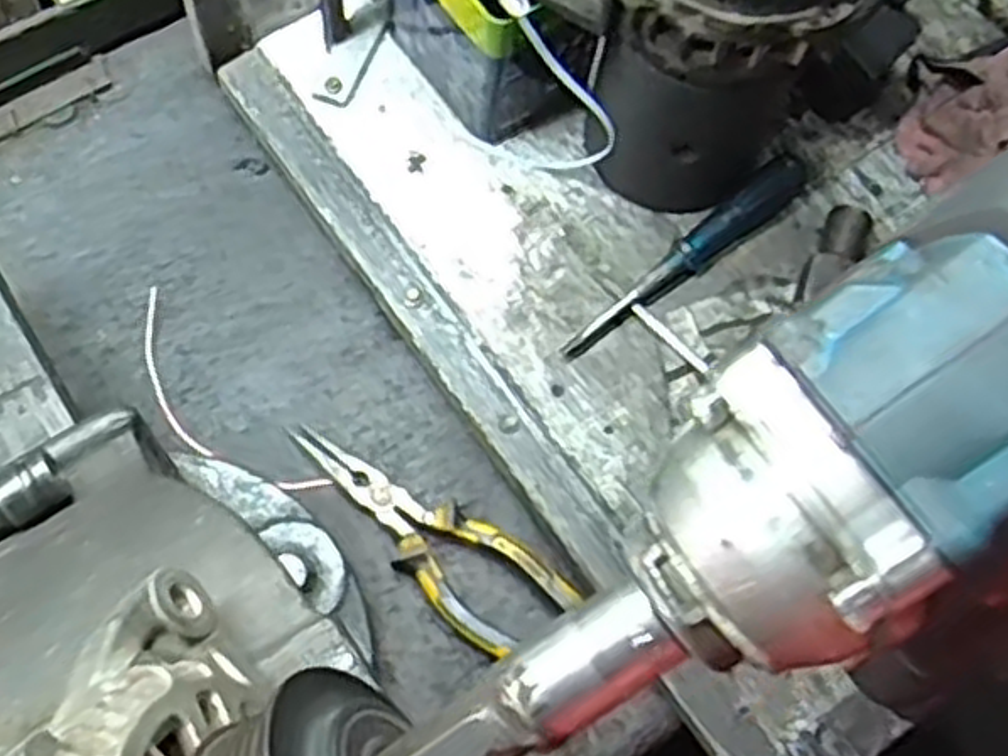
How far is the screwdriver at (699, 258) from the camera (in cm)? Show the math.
Opposite edges: (576, 359), (801, 162)
Real size across the line of sight ≈ 18.4 cm
Size in pixels = √((801 - 576)² + (359 - 162)²) = 299 px
Focal length ≈ 1060 px
Depth = focal length × real size / size in pixels = 1060 × 18.4 / 299 = 65.2 cm
